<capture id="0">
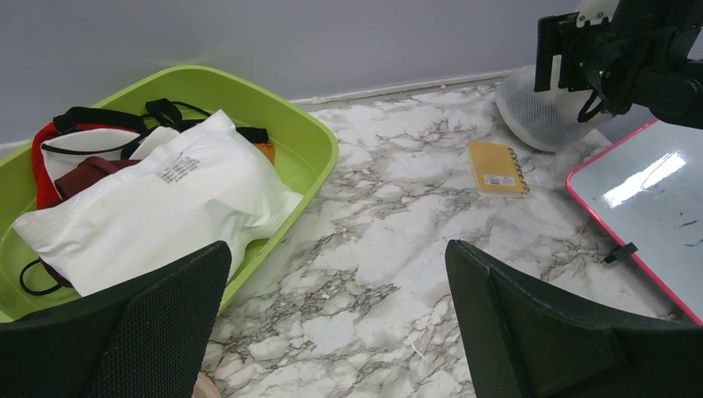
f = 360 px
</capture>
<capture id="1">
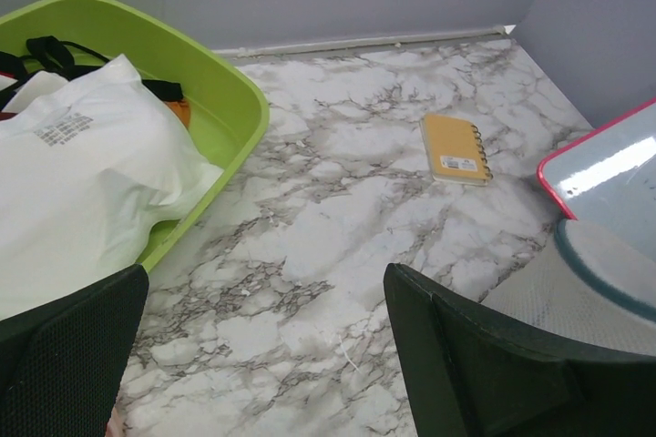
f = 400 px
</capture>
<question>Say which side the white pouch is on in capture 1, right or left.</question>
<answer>left</answer>
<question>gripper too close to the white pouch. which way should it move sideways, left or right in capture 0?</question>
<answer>right</answer>
